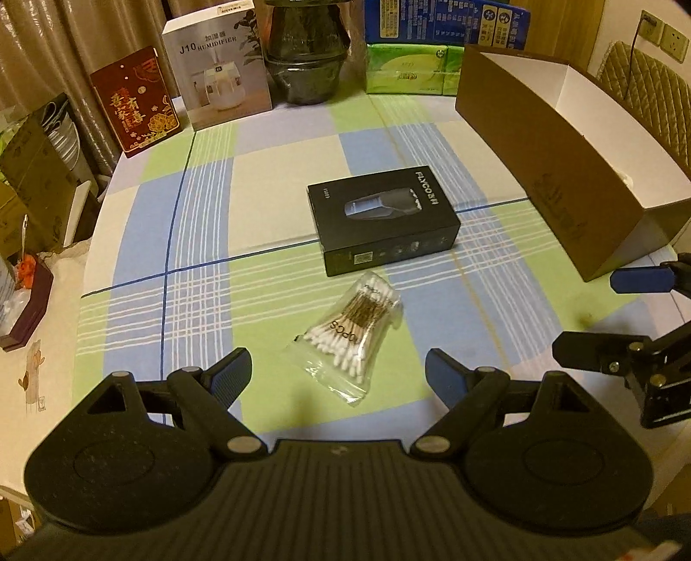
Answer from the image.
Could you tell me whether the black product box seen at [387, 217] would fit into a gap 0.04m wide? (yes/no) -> no
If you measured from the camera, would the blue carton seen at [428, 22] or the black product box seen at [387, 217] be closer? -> the black product box
